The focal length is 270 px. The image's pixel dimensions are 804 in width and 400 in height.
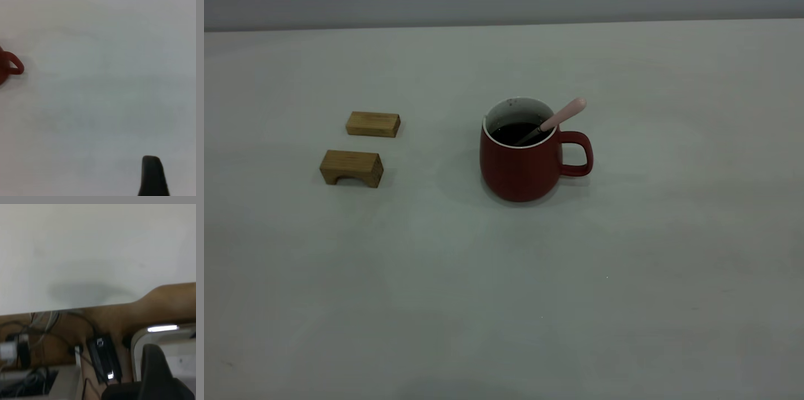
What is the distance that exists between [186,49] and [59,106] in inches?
12.23

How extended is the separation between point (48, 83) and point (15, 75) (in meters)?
0.076

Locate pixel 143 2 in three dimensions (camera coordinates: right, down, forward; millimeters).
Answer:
(115, -241, 683)

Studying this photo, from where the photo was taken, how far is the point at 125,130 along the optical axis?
1.695ft

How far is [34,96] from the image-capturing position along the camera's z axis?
1.834 feet

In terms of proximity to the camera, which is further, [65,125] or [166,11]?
[166,11]

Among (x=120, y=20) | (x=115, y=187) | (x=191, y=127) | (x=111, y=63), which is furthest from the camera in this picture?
(x=120, y=20)

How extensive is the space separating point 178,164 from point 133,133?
0.098 metres

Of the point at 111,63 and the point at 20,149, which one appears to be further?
the point at 111,63

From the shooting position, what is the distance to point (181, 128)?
513mm

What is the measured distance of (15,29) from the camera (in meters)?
0.650

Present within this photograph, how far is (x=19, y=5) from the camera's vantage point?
2.265ft

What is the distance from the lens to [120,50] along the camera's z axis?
2.005 feet

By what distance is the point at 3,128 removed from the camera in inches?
20.75

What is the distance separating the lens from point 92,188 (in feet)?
1.526

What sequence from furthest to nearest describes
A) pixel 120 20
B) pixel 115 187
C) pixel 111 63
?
1. pixel 120 20
2. pixel 111 63
3. pixel 115 187

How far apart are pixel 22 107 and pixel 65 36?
20.1 centimetres

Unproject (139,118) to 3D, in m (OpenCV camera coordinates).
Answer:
(0.082, 0.041, 0.527)

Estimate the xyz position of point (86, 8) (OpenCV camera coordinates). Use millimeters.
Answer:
(-30, -223, 679)

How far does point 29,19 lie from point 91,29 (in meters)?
0.156

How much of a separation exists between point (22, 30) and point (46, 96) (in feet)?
0.644

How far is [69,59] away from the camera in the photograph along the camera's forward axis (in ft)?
1.978
